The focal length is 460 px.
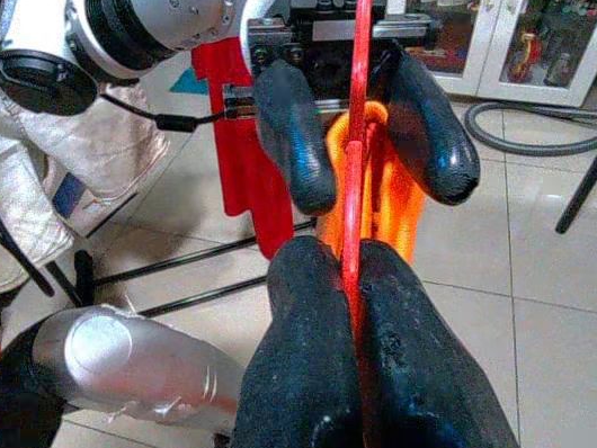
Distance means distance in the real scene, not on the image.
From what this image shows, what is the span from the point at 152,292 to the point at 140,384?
2.422 feet

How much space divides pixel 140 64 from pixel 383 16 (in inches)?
7.53

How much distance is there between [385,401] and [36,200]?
2.755ft

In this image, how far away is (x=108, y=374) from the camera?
0.417m

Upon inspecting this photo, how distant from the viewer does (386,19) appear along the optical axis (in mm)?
165

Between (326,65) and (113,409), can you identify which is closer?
(326,65)

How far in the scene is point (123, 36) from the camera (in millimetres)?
278

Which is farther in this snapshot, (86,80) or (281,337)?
(86,80)

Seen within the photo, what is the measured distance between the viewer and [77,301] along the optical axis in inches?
41.65

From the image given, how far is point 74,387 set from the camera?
1.336ft

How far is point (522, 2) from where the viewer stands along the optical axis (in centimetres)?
132.9

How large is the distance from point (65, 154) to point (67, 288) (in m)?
0.418

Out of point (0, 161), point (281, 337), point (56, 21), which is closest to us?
point (281, 337)

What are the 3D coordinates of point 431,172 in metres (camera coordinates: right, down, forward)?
(0.034, -0.013, 0.116)

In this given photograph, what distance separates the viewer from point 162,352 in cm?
45.9

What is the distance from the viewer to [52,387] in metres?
0.408

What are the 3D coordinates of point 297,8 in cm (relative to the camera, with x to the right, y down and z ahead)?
(0.0, -7.9, 16.4)

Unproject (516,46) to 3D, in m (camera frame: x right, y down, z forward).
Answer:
(0.705, -0.575, 1.440)

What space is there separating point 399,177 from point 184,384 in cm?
40.7

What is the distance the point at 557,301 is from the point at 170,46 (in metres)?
1.080

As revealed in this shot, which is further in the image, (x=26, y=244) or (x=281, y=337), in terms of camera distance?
(x=26, y=244)

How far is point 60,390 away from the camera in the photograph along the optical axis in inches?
16.11

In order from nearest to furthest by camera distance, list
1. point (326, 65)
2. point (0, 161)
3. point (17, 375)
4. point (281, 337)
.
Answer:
1. point (281, 337)
2. point (326, 65)
3. point (17, 375)
4. point (0, 161)
